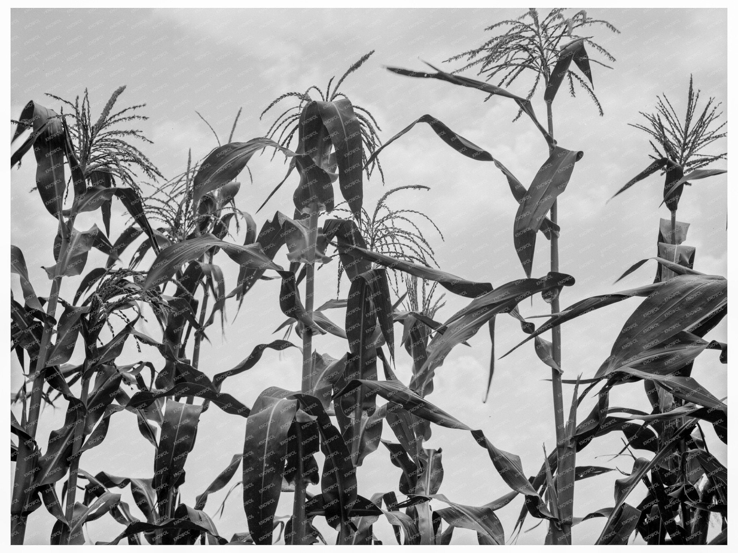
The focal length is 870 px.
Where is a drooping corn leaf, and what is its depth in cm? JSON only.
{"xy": [449, 421], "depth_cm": 223.8}
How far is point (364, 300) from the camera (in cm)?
250.6
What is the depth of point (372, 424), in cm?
264.5
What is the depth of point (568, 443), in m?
2.357
